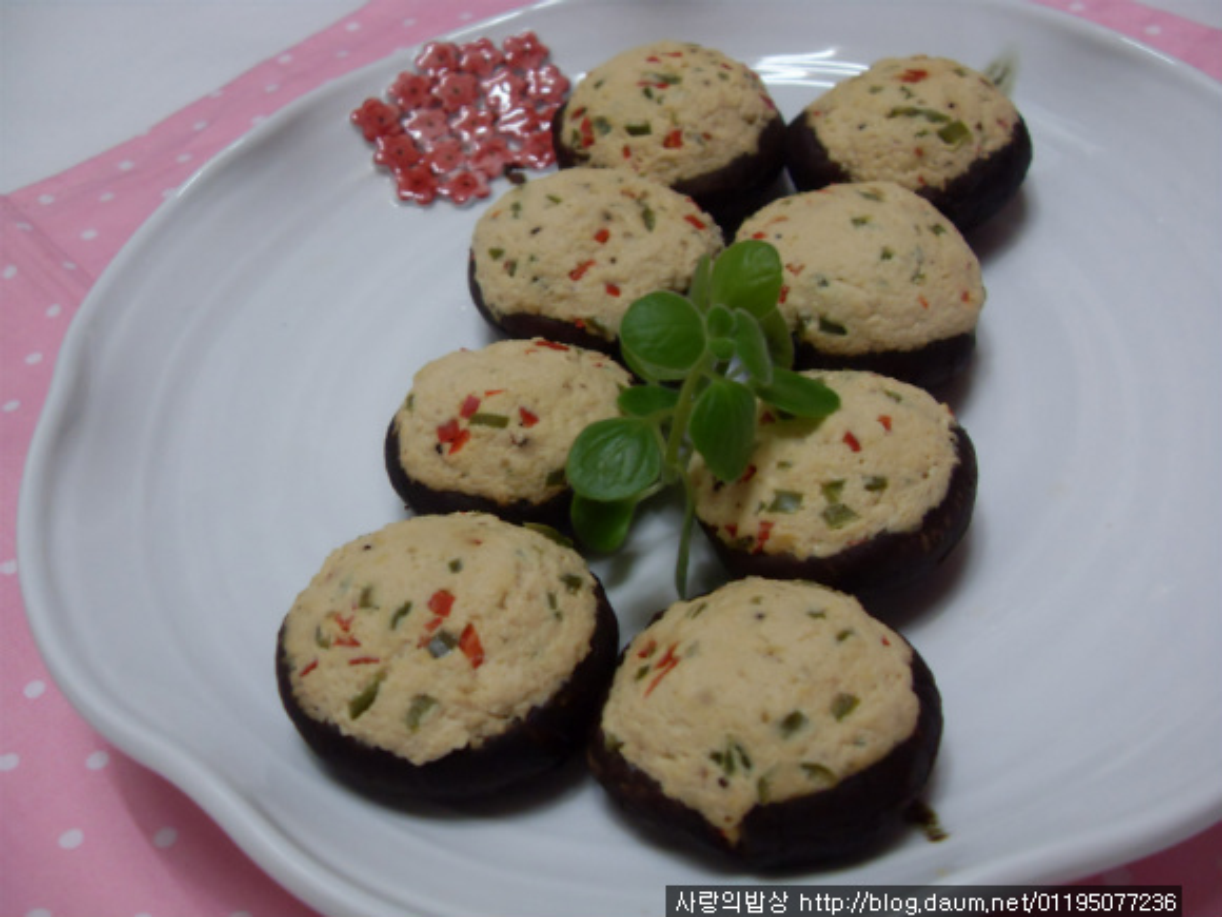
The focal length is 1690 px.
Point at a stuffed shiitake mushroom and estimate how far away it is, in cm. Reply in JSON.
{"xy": [770, 726], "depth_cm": 23.2}
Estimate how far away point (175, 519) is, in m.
0.296
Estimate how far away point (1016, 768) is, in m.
0.251
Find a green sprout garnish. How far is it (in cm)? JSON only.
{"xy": [692, 393], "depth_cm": 25.3}
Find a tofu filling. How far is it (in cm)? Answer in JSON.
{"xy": [439, 633], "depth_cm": 24.6}
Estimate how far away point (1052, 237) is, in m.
0.329
